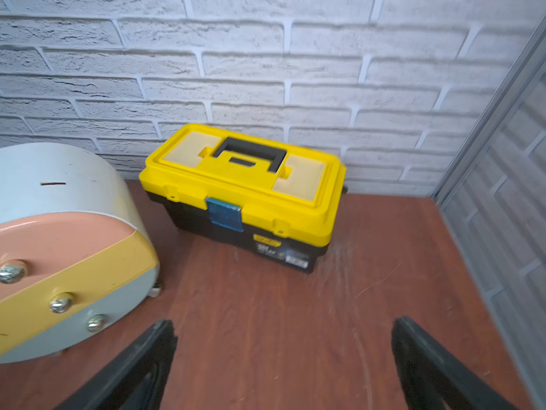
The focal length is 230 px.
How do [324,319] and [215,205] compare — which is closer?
[215,205]

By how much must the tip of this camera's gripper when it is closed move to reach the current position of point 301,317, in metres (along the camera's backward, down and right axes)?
(-0.327, 0.143, 0.048)

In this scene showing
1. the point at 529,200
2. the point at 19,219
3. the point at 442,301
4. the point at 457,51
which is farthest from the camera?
the point at 442,301

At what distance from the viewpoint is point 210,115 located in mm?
511

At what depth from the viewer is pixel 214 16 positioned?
393mm

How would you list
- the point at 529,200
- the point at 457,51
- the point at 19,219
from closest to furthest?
the point at 19,219, the point at 529,200, the point at 457,51

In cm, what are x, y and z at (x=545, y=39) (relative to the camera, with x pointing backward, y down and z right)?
(-31.2, -22.6, 40.1)

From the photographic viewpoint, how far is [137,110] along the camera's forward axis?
1.763 ft

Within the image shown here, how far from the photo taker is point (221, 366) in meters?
0.380

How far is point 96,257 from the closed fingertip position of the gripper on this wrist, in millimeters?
312

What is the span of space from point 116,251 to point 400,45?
0.537 metres

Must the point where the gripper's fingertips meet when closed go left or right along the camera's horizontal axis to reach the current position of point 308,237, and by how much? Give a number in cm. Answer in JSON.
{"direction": "right", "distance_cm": 5.2}

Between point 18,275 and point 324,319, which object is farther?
point 324,319

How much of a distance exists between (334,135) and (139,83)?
0.428 m

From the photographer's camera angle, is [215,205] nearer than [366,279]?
Yes

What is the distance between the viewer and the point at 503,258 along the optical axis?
384mm

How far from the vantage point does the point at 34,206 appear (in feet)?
0.864

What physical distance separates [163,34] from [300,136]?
0.313 metres

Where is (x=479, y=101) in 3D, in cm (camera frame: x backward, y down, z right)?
(-42.0, -18.7, 40.2)

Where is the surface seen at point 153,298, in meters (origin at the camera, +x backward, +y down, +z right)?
(-0.449, 0.163, -0.224)

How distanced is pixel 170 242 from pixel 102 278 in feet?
0.654

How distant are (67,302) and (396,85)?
611mm

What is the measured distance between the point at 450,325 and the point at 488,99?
0.405 metres

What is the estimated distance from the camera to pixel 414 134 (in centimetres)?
49.4

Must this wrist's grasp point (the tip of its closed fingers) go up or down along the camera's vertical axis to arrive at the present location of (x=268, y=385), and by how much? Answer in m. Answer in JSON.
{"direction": "down", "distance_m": 0.213}

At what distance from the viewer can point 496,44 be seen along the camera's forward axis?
1.187 ft

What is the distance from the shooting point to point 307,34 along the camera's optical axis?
1.269 ft
